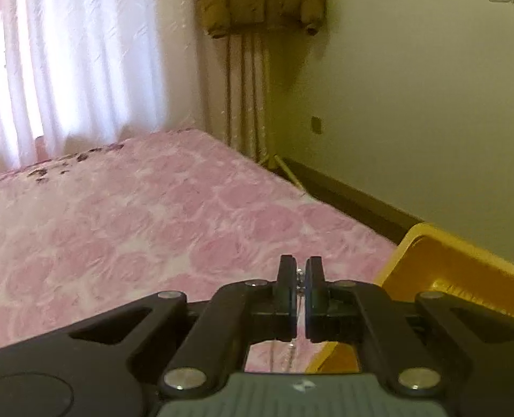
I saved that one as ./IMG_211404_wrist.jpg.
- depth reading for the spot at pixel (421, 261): 39 centimetres
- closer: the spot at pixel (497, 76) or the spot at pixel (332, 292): the spot at pixel (332, 292)
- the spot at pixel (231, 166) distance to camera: 99 centimetres
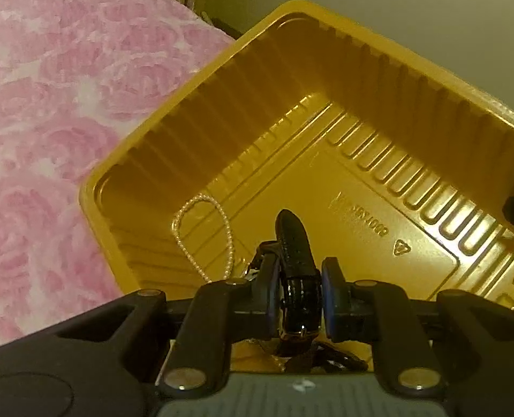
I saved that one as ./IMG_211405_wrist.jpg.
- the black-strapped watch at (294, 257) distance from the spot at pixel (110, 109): 33 centimetres
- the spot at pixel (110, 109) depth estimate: 40 centimetres
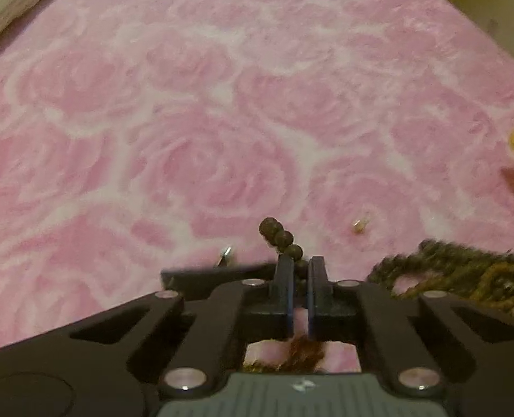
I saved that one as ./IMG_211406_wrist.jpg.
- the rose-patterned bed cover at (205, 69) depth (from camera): 37 centimetres
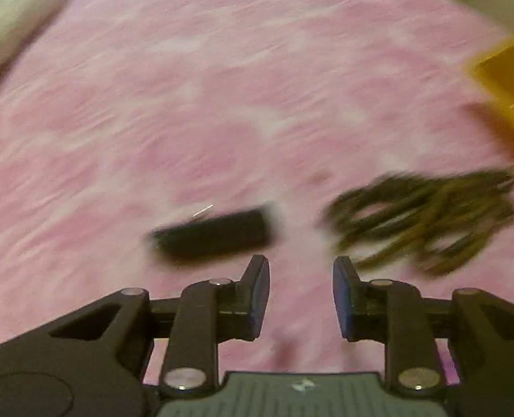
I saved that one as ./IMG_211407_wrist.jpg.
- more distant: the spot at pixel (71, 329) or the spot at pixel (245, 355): the spot at pixel (245, 355)
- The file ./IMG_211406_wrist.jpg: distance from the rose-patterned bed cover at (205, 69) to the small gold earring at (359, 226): 22 centimetres
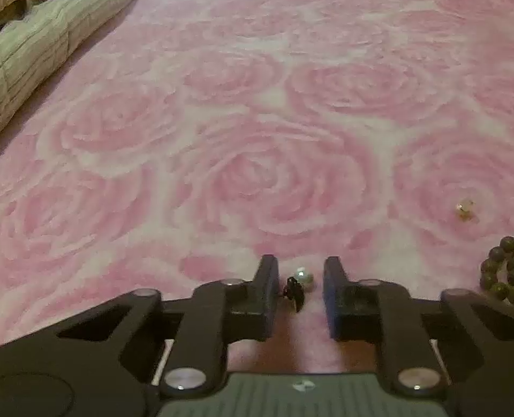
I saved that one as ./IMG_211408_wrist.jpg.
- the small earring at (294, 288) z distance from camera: 16 centimetres
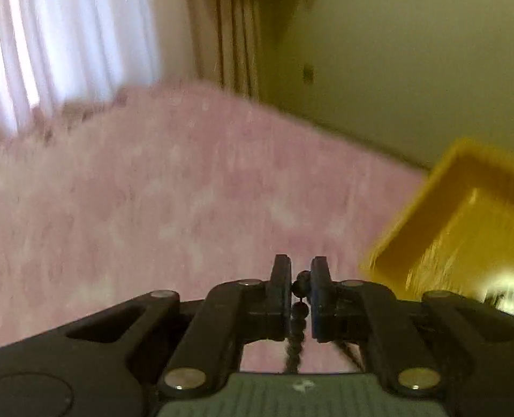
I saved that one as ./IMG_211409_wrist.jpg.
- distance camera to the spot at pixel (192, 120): 99 centimetres
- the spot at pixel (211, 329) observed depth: 8 centimetres
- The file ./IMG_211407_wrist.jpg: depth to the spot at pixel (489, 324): 7 centimetres
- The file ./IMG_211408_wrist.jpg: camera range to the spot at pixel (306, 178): 22 centimetres
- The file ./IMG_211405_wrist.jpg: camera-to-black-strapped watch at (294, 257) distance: 15 centimetres
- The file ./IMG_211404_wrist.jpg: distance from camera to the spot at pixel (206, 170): 99 centimetres
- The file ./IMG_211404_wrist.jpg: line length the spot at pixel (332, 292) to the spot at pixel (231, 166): 90 centimetres
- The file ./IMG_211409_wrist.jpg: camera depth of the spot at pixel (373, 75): 167 centimetres
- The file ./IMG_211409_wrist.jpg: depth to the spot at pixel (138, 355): 7 centimetres
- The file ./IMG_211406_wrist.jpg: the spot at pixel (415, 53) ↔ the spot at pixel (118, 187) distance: 46 centimetres
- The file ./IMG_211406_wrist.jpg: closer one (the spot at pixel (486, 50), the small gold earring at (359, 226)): the small gold earring at (359, 226)
